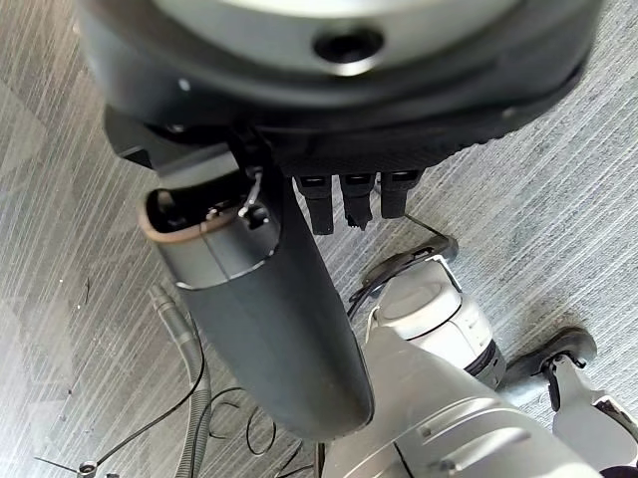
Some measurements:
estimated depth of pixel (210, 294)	3 inches.
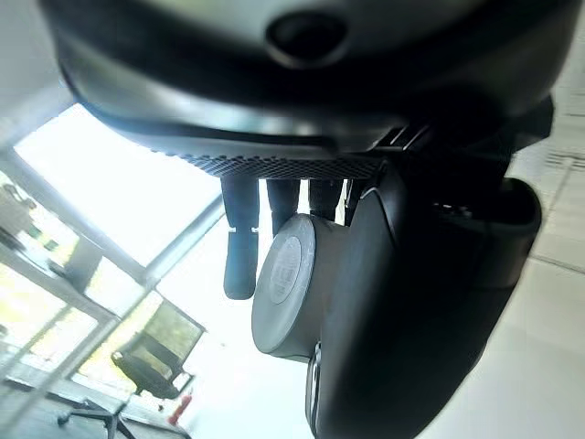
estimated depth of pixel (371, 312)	3 inches.
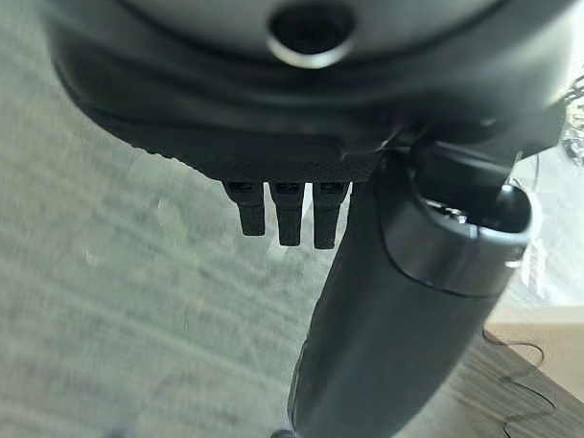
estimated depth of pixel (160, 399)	20 inches.
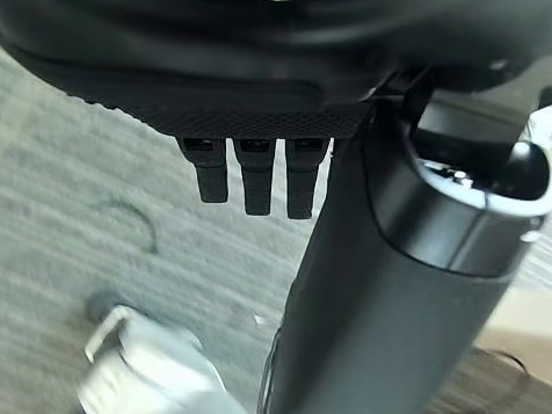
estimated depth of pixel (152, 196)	23 inches.
